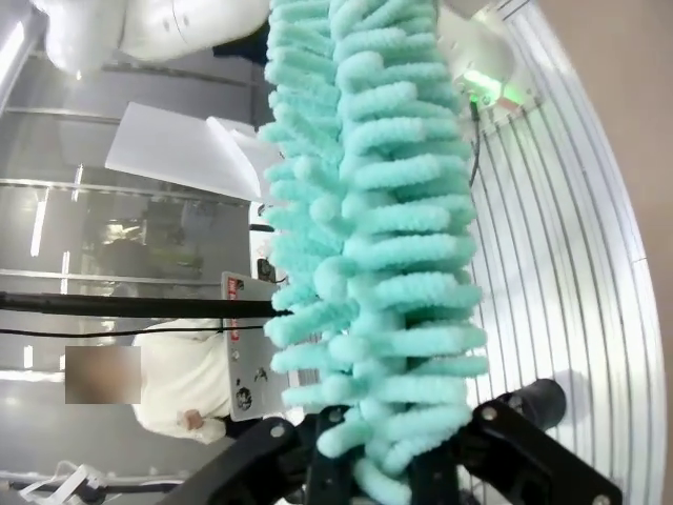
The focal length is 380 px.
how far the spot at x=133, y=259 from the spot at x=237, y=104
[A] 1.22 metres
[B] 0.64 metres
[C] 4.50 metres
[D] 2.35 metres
[A]
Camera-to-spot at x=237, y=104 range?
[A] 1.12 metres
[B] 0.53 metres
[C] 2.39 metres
[C]
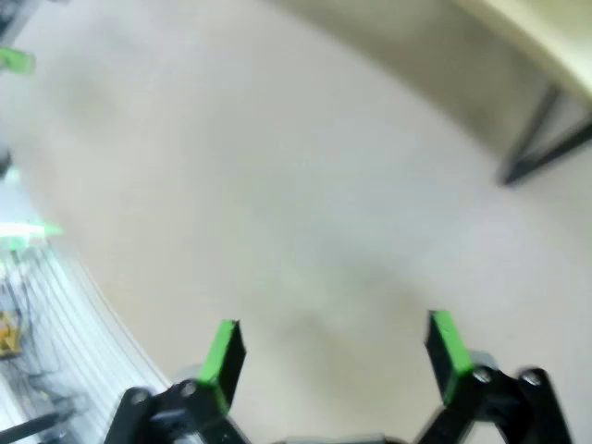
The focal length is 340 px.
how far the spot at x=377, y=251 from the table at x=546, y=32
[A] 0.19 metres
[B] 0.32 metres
[A]
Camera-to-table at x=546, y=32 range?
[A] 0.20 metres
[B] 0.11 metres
[B]
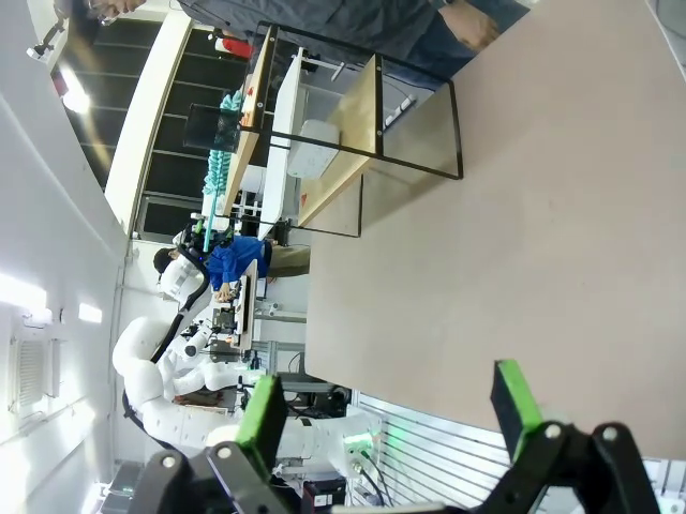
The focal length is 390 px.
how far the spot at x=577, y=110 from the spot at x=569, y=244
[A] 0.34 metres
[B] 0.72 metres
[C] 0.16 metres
[C]
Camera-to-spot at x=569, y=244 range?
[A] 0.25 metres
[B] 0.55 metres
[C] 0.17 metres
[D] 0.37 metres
[D]
